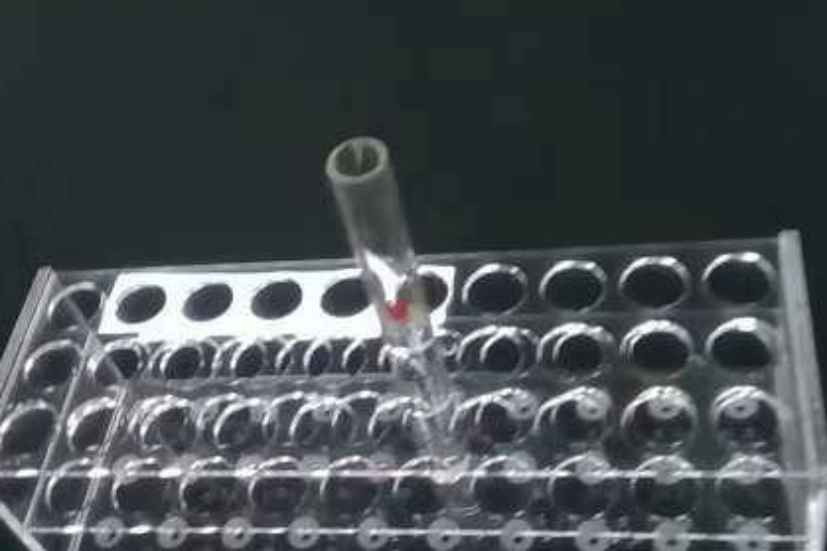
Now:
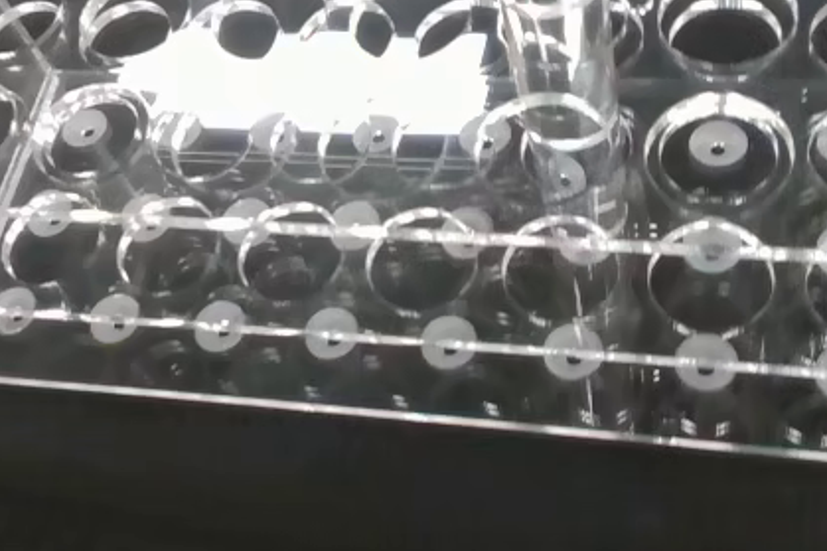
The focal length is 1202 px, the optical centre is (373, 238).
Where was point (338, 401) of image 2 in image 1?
out of view
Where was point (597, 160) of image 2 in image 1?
[444, 426]
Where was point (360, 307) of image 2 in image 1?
[319, 514]
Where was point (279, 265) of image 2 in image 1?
[272, 493]
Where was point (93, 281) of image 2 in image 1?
[160, 509]
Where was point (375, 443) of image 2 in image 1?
out of view
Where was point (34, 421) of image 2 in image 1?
out of view
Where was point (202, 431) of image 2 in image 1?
out of view
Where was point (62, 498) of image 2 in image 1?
out of view
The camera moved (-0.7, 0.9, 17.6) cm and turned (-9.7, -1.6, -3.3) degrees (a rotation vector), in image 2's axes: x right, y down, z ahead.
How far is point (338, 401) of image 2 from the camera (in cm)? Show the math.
Same point in image 1: out of view, so can't triangulate
Estimated depth ~ 23.2 cm
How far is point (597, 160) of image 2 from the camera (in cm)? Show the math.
Same point in image 1: (444, 426)
Lens distortion: small
With the camera's turn undone = (444, 426) rotated by (9.7, 1.6, 3.3) degrees = (472, 226)
Parallax in x = 472 - 597 = -125 px
Pixels from centre = 472 - 373 = 99 px
Depth = (focal length * move right - pixels from centre * move ahead) / parallax = (1202 * (-0.7) - 99 * 17.6) / (-125) = (-841.4 - 1742.4) / (-125) = -2583.8 / (-125) = 20.7 cm
